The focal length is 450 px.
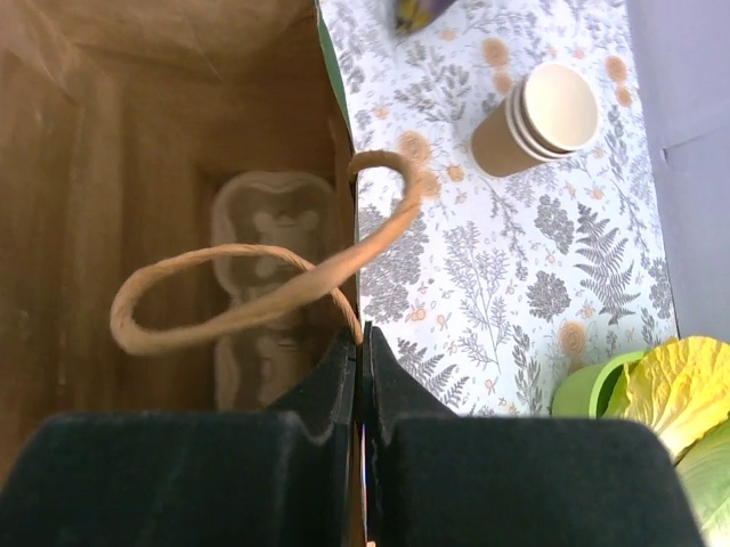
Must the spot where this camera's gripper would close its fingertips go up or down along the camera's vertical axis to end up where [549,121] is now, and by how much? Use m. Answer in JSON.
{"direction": "up", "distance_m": 0.162}

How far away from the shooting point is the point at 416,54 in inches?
19.91

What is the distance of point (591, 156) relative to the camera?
0.577 m

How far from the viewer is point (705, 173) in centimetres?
57.3

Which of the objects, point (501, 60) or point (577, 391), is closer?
point (577, 391)

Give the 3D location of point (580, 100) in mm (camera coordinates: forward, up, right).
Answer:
(420, 168, 203)

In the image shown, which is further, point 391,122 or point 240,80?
point 391,122

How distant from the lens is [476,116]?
522 millimetres

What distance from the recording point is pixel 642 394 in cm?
44.8

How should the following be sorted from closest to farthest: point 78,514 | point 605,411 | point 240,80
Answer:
point 78,514 < point 240,80 < point 605,411

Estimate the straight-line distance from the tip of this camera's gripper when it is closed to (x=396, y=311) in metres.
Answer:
0.307

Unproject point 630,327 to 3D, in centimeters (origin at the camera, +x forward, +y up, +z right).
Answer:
(56.0, -6.2, 33.3)

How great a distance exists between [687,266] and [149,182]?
66.0 cm

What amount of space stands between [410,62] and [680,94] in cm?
38.7

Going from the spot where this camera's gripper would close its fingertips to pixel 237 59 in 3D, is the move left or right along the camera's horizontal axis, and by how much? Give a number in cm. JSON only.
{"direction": "left", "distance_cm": 5.2}

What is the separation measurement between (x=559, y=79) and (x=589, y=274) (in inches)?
9.58

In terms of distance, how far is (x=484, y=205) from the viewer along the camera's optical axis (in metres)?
0.509

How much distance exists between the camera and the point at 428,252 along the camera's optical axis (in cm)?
47.5

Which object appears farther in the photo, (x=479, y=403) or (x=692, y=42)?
(x=692, y=42)

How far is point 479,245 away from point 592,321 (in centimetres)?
17.8

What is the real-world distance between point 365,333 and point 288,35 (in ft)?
0.390

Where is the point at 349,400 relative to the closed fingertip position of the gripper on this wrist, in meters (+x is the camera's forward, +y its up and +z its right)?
(-0.062, -0.005, -0.002)

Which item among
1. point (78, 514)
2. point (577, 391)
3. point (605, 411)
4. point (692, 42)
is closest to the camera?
point (78, 514)

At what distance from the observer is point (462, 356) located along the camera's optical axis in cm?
47.3

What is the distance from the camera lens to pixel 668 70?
610 millimetres

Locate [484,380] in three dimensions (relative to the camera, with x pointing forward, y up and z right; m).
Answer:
(0.478, -0.108, 0.127)

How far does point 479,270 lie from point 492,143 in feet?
0.444
